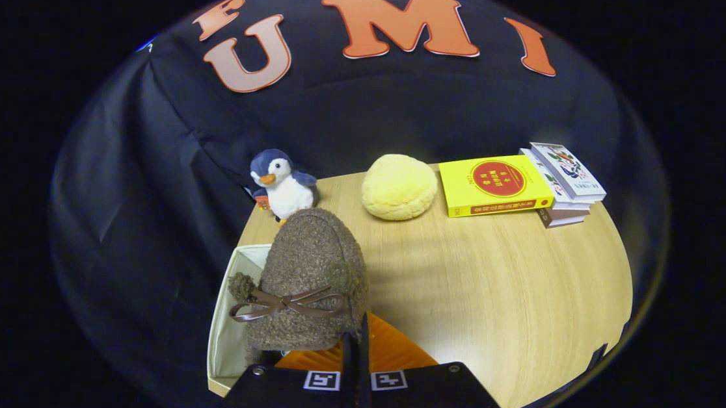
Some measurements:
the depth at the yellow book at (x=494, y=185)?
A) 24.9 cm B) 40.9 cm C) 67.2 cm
B

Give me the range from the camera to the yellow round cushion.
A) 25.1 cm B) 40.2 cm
B

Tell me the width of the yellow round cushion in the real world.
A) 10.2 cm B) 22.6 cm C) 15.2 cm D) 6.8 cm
C

